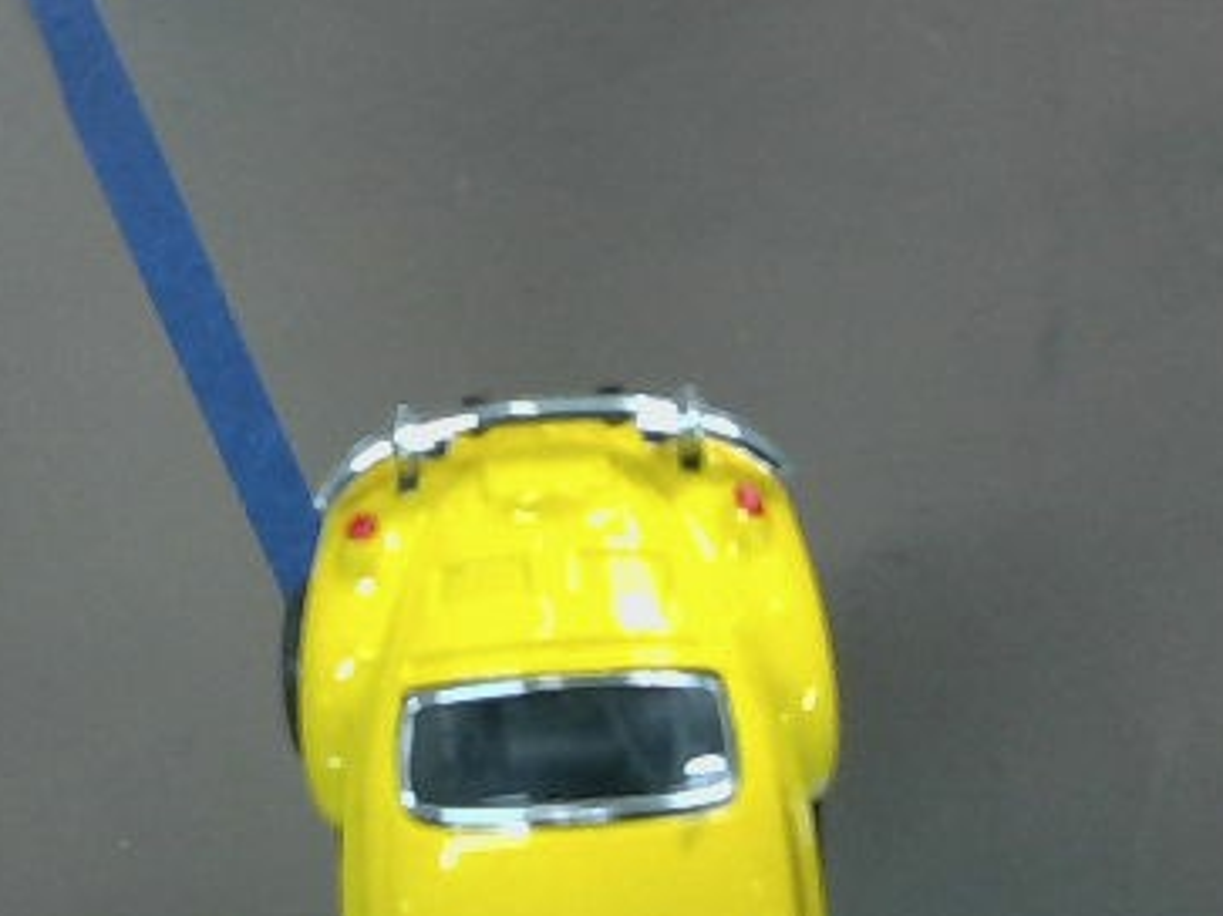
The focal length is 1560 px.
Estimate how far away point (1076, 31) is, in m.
0.220
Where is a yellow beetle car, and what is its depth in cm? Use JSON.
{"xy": [564, 668], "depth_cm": 12.7}
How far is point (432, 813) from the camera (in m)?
0.125
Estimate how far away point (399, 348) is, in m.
0.229
